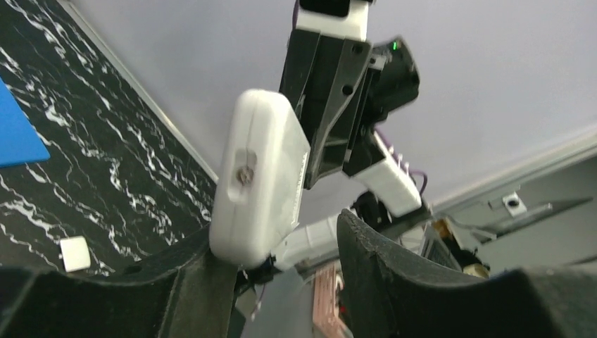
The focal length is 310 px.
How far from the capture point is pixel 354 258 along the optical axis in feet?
0.319

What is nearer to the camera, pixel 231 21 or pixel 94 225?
pixel 94 225

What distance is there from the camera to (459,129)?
0.765 metres

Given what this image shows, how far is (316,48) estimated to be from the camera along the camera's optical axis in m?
0.226

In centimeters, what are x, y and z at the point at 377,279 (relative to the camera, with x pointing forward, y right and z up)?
(7.2, 2.0, -2.6)

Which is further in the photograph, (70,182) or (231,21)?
(231,21)

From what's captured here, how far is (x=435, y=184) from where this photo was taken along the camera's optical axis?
0.853 meters

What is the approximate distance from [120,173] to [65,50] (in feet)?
0.956

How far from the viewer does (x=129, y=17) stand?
2.439 ft

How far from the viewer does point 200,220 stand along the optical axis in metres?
0.722

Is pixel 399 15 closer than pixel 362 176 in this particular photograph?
No

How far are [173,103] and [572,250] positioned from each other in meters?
3.174

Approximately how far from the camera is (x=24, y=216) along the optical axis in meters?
0.423

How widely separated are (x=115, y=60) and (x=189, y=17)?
220 mm

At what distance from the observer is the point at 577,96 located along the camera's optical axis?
0.701 meters

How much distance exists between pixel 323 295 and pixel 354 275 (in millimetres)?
947

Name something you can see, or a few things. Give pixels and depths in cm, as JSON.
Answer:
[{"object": "remote control", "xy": [260, 176], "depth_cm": 9.0}]

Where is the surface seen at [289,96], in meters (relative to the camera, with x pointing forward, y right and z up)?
(0.218, -0.002, 0.054)
